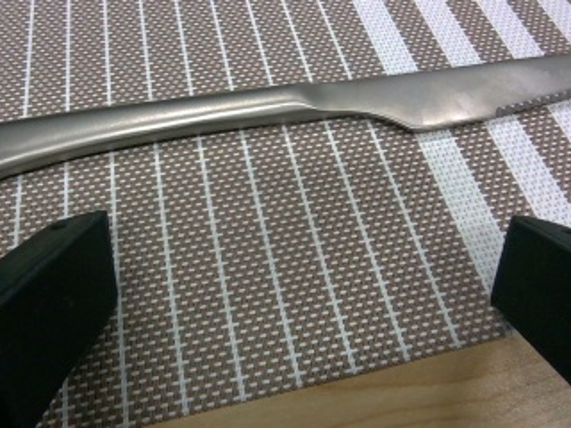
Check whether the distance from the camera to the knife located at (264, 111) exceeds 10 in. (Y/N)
N.
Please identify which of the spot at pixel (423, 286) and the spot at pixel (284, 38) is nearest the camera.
Pretty sure it's the spot at pixel (423, 286).
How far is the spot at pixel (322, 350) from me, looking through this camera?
I'd say 3.6 in.
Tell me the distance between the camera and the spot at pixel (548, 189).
Maybe 4.4 in.
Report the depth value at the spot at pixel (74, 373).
3.3 in.
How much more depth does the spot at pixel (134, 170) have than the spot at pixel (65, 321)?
Roughly 1.7 in farther from the camera.
